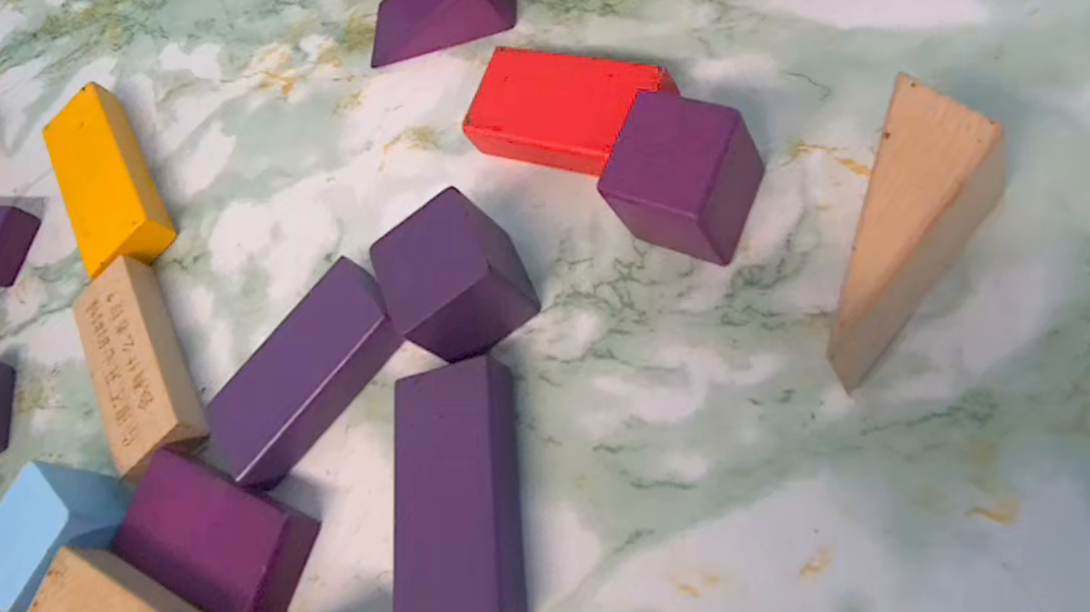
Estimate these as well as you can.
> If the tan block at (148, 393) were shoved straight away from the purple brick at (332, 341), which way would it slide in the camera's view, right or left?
Left
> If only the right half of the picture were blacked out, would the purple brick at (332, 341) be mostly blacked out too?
No
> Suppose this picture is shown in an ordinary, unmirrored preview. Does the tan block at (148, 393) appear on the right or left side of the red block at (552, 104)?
Left
